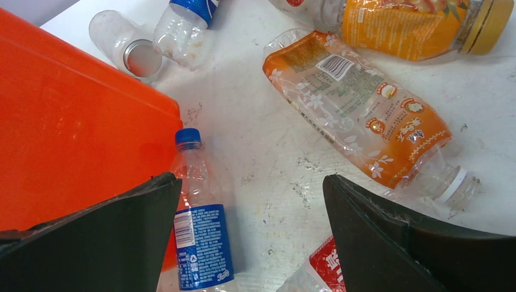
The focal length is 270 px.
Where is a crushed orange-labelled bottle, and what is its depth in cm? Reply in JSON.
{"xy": [359, 116], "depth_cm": 21.9}
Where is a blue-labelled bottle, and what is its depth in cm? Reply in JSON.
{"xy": [197, 238], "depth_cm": 25.9}
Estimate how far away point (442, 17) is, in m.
0.192
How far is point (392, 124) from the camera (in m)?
0.197
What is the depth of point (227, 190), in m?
0.315
